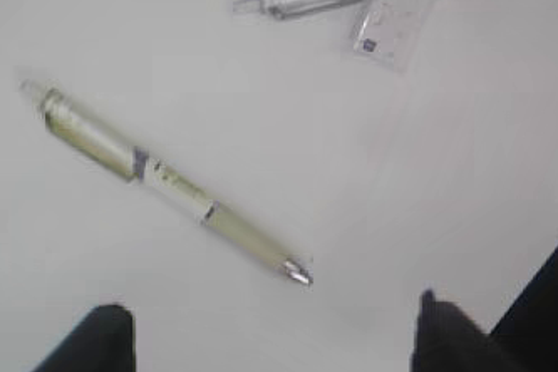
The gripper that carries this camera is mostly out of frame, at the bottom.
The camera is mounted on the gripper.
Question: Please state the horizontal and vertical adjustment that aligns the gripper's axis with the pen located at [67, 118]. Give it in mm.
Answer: Aligning the claw with the pen located at [67, 118] in the gripper's own frame takes 84 mm to the left and 40 mm down.

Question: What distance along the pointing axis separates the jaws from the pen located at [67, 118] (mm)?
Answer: Along the gripper's pointing direction, the pen located at [67, 118] lies ahead of the fingertips by 224 mm.

